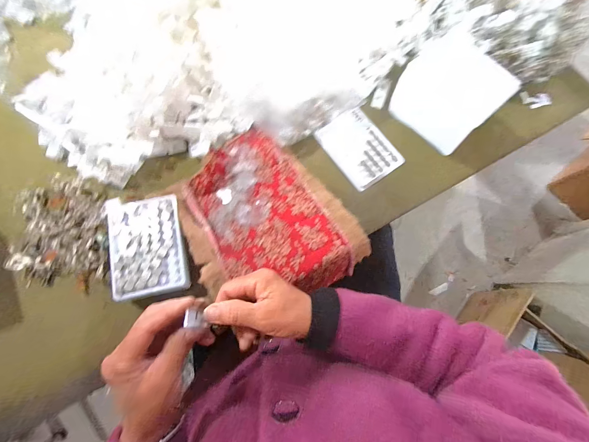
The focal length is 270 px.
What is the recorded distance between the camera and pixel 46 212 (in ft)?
1.373

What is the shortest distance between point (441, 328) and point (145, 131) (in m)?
0.498

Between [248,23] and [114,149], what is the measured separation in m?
0.299

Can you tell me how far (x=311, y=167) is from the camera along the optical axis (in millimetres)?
444

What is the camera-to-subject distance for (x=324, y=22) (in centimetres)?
50.1

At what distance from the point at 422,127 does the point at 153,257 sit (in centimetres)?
47.1

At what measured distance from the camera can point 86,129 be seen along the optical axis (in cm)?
42.9

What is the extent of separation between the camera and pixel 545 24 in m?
0.420

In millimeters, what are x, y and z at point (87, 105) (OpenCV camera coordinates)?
(-317, -177, 419)

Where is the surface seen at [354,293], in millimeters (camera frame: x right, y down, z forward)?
(70, 85, 320)

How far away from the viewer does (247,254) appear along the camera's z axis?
1.335ft

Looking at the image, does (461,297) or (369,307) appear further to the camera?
(461,297)

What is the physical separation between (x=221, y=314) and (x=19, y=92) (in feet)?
1.874

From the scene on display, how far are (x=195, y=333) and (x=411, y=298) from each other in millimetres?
1066

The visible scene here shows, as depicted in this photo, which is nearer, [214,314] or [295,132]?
[214,314]

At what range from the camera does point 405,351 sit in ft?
0.977

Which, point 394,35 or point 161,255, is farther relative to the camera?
point 394,35

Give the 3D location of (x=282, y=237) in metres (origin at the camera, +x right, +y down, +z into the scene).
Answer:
(-0.019, 0.025, 0.417)

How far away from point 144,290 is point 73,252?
0.128 metres

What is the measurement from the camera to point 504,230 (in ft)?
4.028

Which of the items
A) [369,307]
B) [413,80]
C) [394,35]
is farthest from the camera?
[394,35]

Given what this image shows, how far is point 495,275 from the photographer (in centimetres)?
116.3

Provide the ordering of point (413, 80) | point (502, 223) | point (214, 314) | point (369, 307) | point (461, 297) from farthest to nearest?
point (502, 223), point (461, 297), point (413, 80), point (369, 307), point (214, 314)
